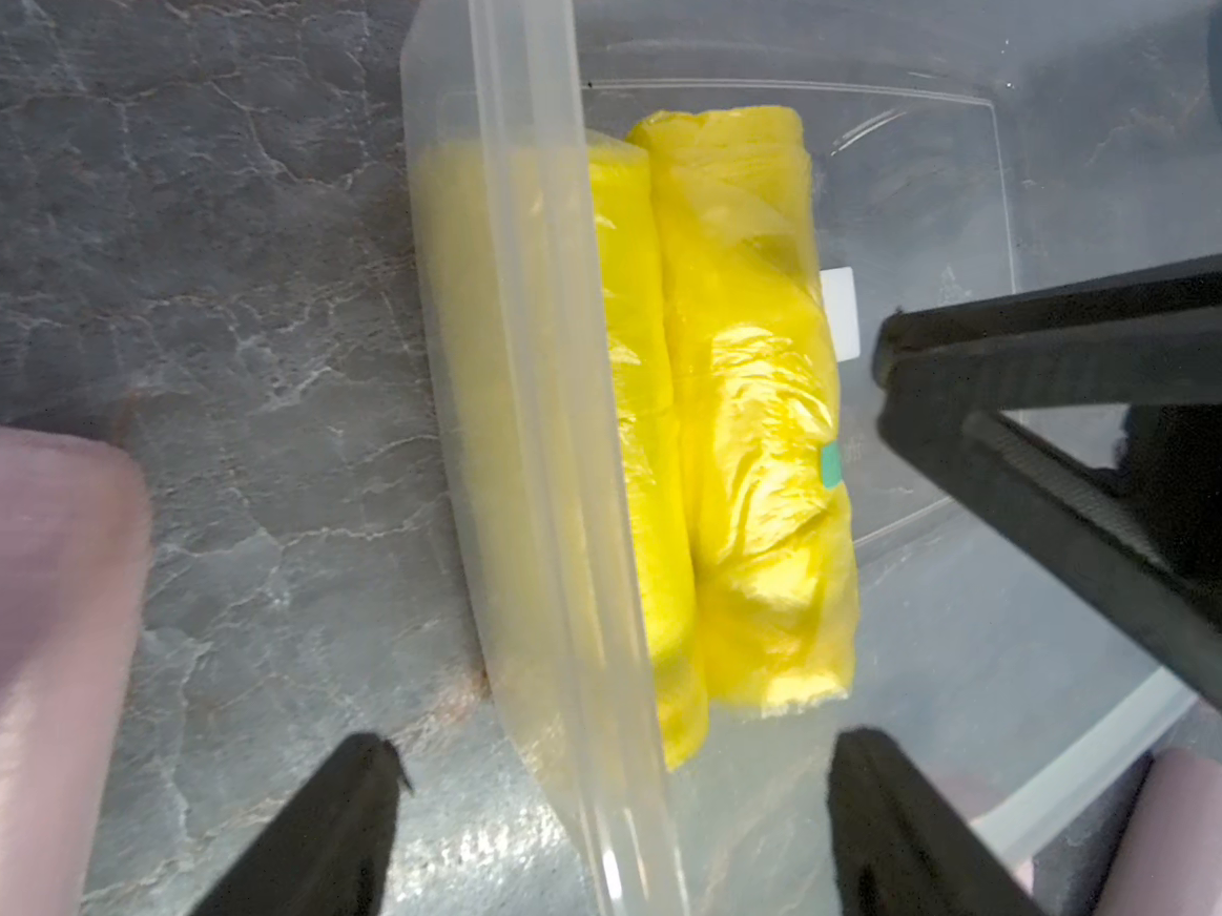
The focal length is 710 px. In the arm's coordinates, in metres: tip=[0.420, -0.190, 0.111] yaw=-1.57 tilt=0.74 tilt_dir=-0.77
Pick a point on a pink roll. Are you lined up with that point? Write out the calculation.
Pink roll: pixel (1172, 906)
Spot straight below the gripper: (599, 768)
Error right in the picture: about 0.351 m
Error up in the picture: about -0.174 m
Picture right, in the arm's axes = (cos(yaw), sin(yaw)) = (cos(-1.57), sin(-1.57)) = (0.001, -1.000)
Picture up, in the arm's axes = (-sin(yaw), cos(yaw)) = (1.000, 0.001)
Move = error right * picture right + error up * picture up = 0.351 * (0.001, -1.000) + (-0.174) * (1.000, 0.001) = (-0.174, -0.351) m
New position = tip + move = (0.420, -0.190) + (-0.174, -0.351) = (0.246, -0.541) m
Distance to move = sqrt((-0.174)^2 + (-0.351)^2) = 0.392 m
Lined up (within 0.02 m)? 0.392 >= 0.02, so no
